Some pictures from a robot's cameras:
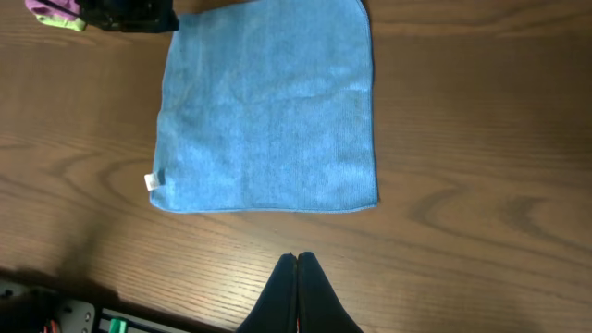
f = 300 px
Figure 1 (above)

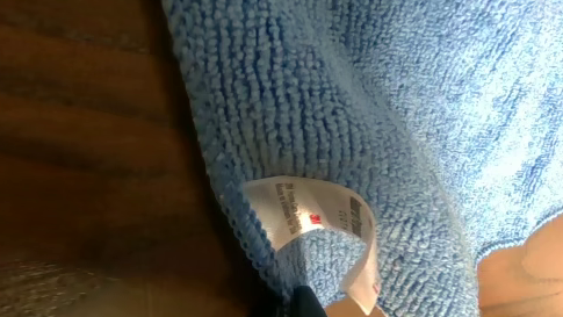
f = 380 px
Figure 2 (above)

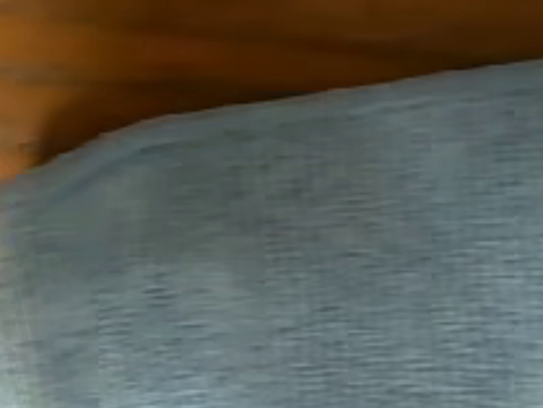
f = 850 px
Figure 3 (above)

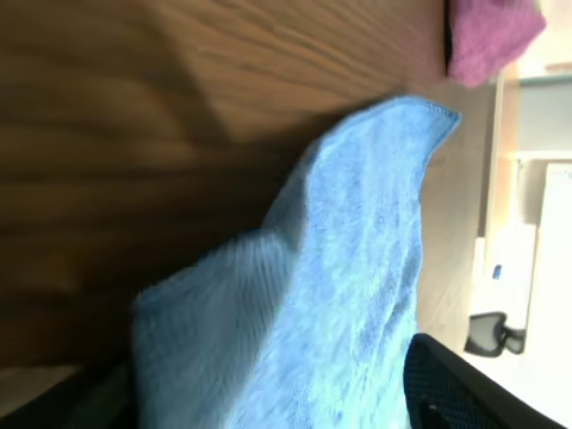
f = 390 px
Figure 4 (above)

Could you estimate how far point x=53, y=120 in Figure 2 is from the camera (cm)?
5.4
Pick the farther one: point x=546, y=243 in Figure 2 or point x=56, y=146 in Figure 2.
point x=546, y=243 in Figure 2
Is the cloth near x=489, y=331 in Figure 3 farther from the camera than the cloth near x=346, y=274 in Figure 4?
No
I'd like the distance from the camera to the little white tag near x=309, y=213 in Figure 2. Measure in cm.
8.4
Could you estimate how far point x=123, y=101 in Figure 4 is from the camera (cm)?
8.5
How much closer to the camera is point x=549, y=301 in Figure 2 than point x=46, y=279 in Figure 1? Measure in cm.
19.3
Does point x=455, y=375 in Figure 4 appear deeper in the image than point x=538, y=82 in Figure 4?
No
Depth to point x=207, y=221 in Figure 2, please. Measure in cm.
7.4
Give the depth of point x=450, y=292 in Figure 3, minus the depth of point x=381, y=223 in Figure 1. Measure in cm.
-20.9
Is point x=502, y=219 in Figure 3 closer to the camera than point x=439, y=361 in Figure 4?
No
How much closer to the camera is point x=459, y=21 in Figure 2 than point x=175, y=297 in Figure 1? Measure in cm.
29.8
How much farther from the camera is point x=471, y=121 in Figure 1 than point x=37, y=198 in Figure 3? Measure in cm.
21.2
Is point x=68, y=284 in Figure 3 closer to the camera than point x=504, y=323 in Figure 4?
Yes
